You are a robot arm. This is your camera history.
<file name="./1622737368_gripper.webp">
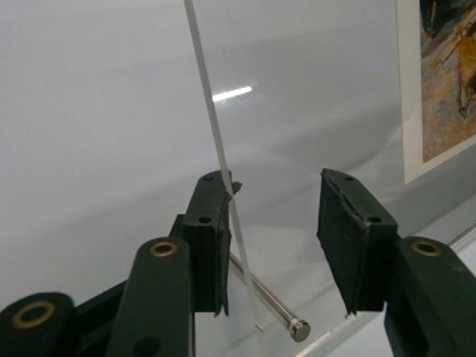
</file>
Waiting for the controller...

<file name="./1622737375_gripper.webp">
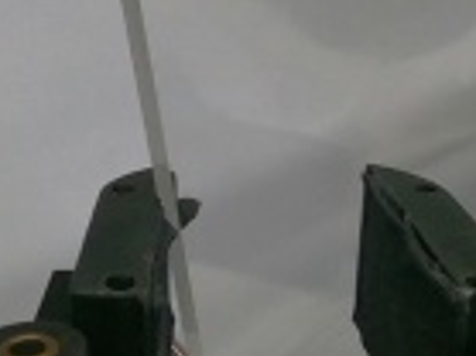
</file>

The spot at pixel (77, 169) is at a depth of nineteen centimetres.
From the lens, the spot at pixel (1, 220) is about eighteen centimetres away.
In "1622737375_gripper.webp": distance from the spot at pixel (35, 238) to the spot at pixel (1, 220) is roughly one centimetre
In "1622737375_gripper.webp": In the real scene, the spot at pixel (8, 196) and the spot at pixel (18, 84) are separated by four centimetres, point to point.
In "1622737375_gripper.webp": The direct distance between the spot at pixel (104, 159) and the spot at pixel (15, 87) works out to four centimetres.
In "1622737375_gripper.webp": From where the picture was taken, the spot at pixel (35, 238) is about eighteen centimetres away.
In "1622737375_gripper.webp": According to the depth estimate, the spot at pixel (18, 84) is twenty-one centimetres from the camera.
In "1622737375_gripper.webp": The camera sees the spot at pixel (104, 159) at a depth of twenty centimetres.
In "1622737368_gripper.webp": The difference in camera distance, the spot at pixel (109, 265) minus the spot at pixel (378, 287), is seven centimetres.
